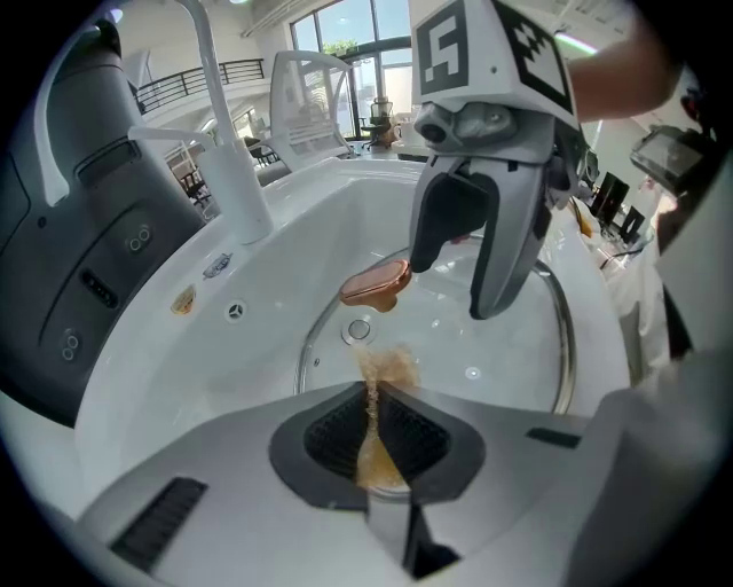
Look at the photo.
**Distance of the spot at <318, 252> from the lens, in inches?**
10.1in.

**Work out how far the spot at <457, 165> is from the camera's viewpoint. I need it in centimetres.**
9.9cm.

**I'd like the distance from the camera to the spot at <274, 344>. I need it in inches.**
8.6in.

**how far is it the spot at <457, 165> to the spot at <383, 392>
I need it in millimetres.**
164mm.

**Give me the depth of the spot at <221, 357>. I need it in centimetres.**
15.5cm.

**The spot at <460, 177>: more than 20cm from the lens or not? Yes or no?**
No.

